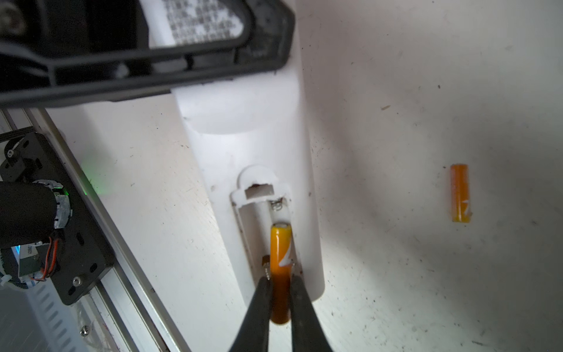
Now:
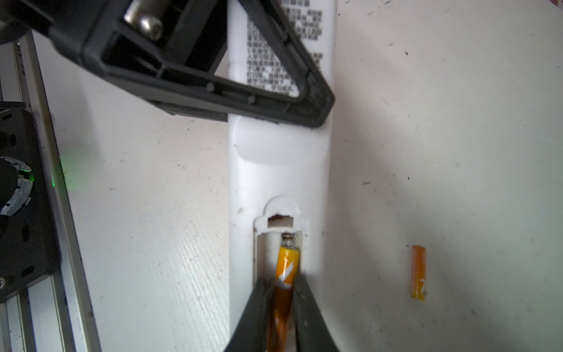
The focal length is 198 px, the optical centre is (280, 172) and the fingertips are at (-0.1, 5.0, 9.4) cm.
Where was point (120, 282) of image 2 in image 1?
[166, 262]
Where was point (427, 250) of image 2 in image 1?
[469, 167]
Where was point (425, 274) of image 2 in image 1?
[469, 193]
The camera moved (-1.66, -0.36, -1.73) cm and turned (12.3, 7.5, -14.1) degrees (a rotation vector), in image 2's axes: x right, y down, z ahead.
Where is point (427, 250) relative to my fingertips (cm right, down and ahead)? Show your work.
In image 1: (469, 167)
Lens distortion: small
Without the rotation = (469, 167) rotated by (-12.3, -7.5, 14.1) degrees = (422, 248)
Disparity in x = 422 − 427 = -5 px, too small to triangulate
Depth ≈ 19.3 cm
Right of the camera ≈ 14.3 cm
Down from the camera ≈ 7.1 cm
From the fingertips = (right, down, depth) − fingertips = (14.3, 7.1, 19.3) − (-0.1, 5.0, 9.4) = (14.4, 2.1, 9.9) cm
Between the fingers? no
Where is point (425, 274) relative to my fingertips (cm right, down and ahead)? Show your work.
In image 1: (469, 193)
Lens distortion: small
Without the rotation = (469, 193) rotated by (-12.3, -7.5, 14.1) degrees = (420, 274)
Disparity in x = 420 − 425 = -5 px, too small to triangulate
Depth ≈ 18.6 cm
Right of the camera ≈ 13.7 cm
Down from the camera ≈ 8.9 cm
From the fingertips = (right, down, depth) − fingertips = (13.7, 8.9, 18.6) − (-0.1, 5.0, 9.4) = (13.8, 3.9, 9.2) cm
Between the fingers? no
